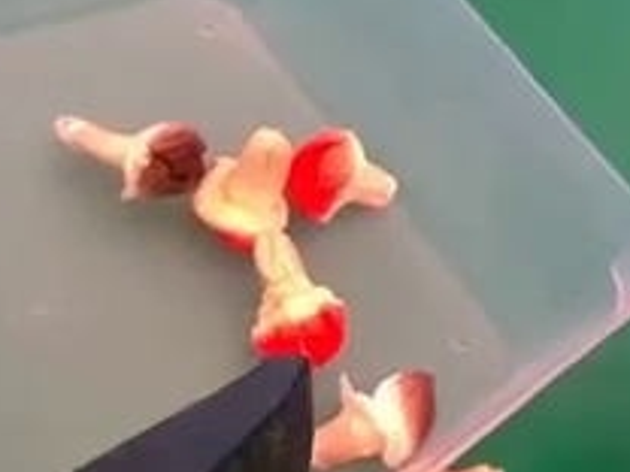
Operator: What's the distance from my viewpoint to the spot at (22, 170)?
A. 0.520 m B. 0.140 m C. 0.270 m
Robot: C. 0.270 m
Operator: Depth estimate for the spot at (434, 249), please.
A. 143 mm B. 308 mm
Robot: B. 308 mm
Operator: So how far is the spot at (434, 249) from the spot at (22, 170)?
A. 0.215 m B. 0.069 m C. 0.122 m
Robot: C. 0.122 m
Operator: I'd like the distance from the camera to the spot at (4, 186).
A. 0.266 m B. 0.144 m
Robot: A. 0.266 m
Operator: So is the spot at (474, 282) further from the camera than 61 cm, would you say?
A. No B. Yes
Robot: A. No
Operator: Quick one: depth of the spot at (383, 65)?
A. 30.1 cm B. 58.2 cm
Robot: A. 30.1 cm
